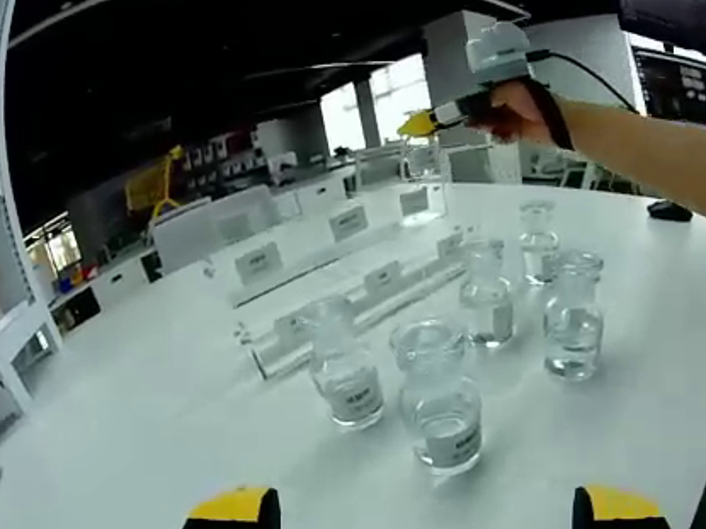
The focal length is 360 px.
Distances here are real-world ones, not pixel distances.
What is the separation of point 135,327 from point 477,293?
68.7 cm

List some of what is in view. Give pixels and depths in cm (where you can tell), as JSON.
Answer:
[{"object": "white reagent rack", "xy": [353, 284], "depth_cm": 39.4}, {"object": "bench", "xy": [125, 448]}]

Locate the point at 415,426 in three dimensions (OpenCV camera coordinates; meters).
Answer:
(0.032, 0.087, 0.179)

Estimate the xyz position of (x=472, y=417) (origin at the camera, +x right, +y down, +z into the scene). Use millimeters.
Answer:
(63, 83, 175)

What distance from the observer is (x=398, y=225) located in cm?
47.1

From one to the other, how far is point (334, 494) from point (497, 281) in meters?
0.205

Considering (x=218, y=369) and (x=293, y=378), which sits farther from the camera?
(x=218, y=369)

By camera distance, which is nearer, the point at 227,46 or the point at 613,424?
the point at 613,424

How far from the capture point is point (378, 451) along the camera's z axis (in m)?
0.219

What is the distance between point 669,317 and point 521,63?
0.317 meters

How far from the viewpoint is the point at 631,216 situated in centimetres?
53.5

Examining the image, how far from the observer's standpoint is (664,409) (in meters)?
0.160

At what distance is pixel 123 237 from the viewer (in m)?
3.949

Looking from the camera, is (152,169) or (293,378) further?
(152,169)

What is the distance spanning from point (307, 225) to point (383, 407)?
0.736 ft

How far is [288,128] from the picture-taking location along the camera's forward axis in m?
5.747

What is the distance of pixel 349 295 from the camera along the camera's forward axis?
1.266 ft

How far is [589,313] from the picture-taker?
206 mm
